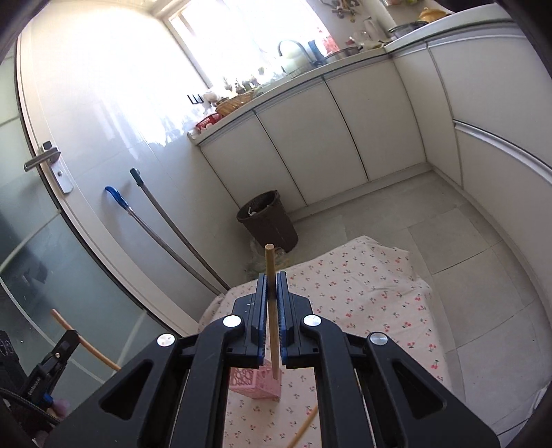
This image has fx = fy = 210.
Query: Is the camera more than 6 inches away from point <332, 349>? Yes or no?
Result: no
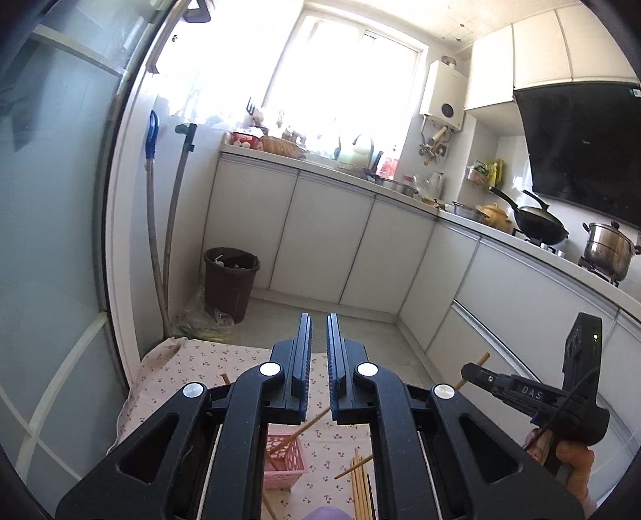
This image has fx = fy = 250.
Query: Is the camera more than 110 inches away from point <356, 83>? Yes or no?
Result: no
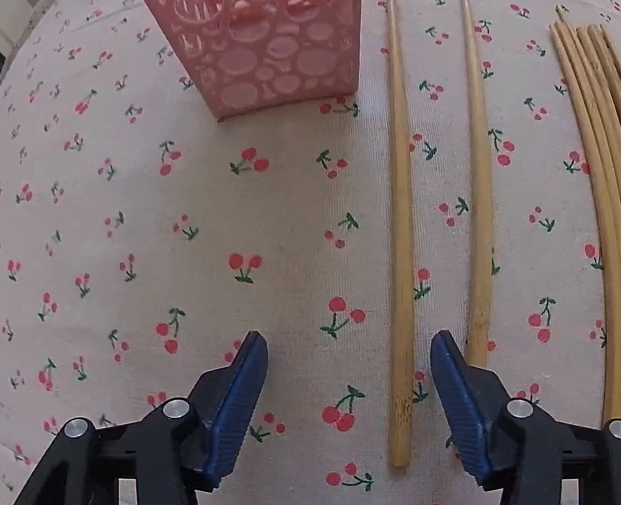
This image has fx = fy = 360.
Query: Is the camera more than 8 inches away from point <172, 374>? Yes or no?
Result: no
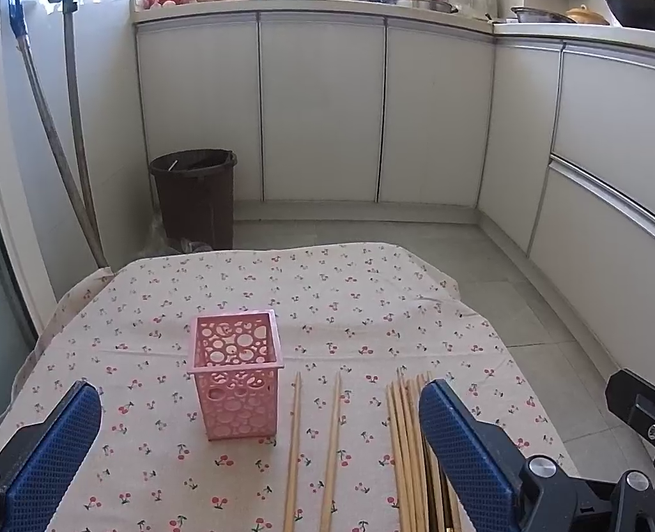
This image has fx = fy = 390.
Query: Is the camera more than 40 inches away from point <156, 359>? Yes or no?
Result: no
